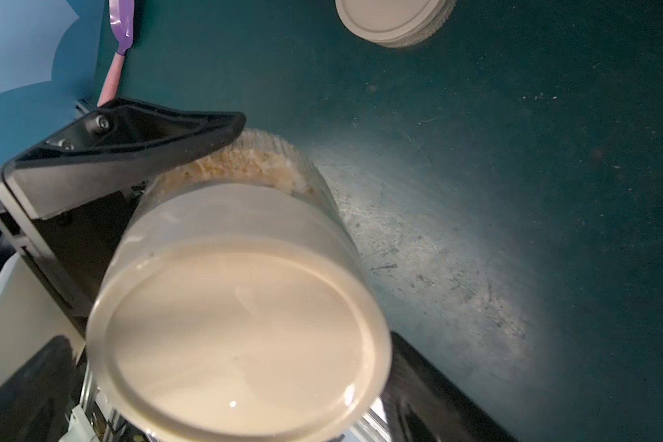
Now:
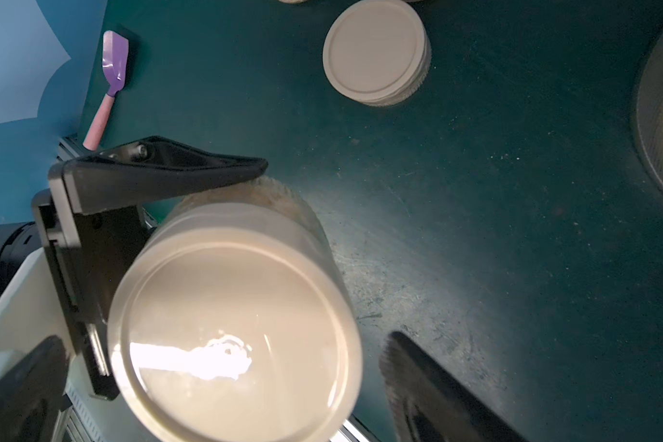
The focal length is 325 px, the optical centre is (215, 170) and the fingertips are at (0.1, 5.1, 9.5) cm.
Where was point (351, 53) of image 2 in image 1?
out of view
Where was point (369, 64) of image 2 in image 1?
out of view
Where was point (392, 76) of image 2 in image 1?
[413, 10]
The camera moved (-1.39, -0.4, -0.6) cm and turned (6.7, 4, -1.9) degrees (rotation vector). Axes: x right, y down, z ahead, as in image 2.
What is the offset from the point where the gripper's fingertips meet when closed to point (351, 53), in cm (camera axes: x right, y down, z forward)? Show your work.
Match in image 1: out of view, so can't triangulate
Estimated depth ≈ 28.3 cm
Right of the camera ≈ 11.8 cm
Down from the camera ≈ -9.5 cm
From the fingertips = (right, down, depth) - fingertips = (11.8, -9.5, 28.3) - (0.1, 5.1, 9.5) = (11.7, -14.6, 18.8) cm
Between the fingers? no
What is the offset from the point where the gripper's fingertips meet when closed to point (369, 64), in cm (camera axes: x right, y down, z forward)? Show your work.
Match in image 1: out of view, so can't triangulate
Estimated depth ≈ 27.6 cm
Right of the camera ≈ 13.0 cm
Down from the camera ≈ -8.3 cm
From the fingertips = (right, down, depth) - fingertips = (13.0, -8.3, 27.6) - (0.1, 5.1, 9.5) = (12.9, -13.4, 18.1) cm
Between the fingers? no
